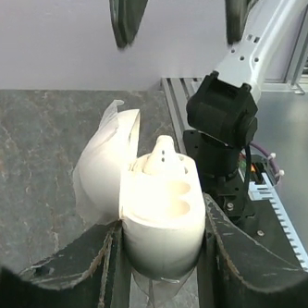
(1) What is the depth value of the case at <163, 211>?
Solution: ~10.1 centimeters
(2) What is the depth value of the spot at <166, 249>?
Solution: ~9.7 centimeters
(3) What is the depth value of the spot at <260, 186>?
Solution: ~53.8 centimeters
